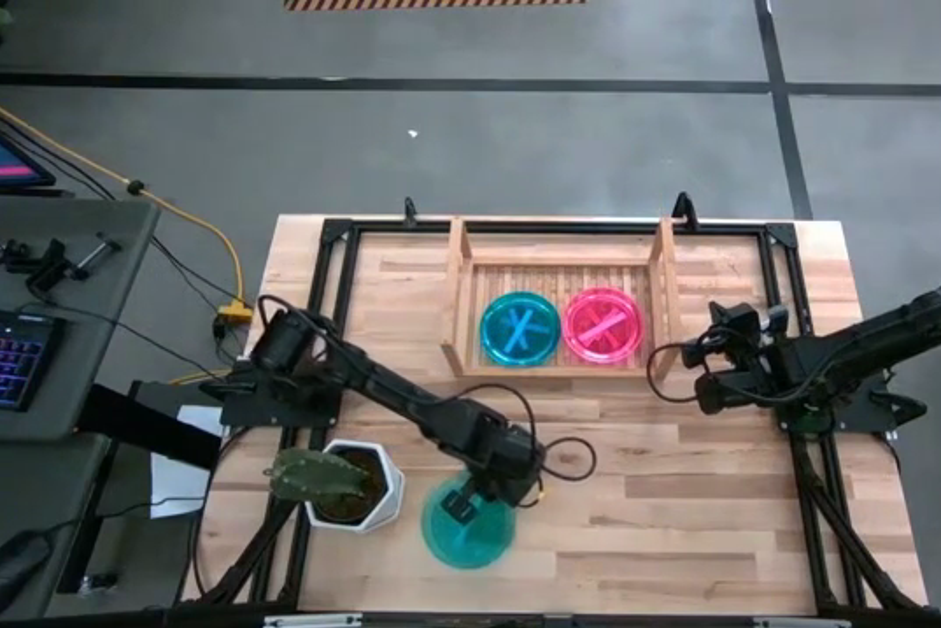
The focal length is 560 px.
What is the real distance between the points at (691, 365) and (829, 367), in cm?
22.0
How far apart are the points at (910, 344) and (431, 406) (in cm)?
67.8
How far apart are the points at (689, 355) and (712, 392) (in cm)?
9.3
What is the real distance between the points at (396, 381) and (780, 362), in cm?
51.8
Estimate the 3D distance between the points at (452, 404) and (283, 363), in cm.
21.8
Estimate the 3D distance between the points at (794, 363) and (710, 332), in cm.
17.4
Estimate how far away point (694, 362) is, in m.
0.907
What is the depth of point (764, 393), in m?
0.791
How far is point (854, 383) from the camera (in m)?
0.881
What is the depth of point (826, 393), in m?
0.890
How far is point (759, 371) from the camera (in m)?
0.802
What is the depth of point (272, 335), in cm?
67.6
